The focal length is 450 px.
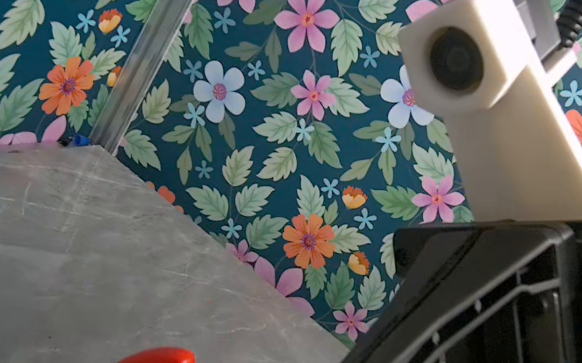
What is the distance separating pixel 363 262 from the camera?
2.339 feet

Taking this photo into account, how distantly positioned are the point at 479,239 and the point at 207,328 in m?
0.438

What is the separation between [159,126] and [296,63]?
0.252 m

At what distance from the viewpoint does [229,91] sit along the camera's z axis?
0.739m

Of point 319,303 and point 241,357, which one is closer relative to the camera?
point 241,357

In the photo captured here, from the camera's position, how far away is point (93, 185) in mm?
636

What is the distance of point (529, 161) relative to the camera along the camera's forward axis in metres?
0.142

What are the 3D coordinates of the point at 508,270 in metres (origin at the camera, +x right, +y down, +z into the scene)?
(0.062, 0.024, 0.119)

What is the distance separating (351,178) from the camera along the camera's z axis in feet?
2.301

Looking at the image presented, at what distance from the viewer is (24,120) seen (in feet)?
2.087

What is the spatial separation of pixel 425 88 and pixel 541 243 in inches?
2.43

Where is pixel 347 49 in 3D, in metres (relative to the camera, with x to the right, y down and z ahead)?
(0.087, -0.183, 0.677)

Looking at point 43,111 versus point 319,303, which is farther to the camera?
point 319,303

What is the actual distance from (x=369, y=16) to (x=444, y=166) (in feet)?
0.772

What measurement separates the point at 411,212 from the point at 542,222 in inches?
21.79

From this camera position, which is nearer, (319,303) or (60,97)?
(60,97)

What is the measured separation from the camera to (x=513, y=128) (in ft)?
0.461

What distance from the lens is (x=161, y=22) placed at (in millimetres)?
729

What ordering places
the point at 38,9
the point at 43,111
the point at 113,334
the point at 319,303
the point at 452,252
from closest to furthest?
the point at 452,252 → the point at 113,334 → the point at 38,9 → the point at 43,111 → the point at 319,303

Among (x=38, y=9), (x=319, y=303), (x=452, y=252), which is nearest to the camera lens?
(x=452, y=252)

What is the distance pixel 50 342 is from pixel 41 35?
354mm

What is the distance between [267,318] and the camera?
0.608 metres

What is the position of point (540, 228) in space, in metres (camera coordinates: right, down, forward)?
(0.078, 0.014, 0.130)
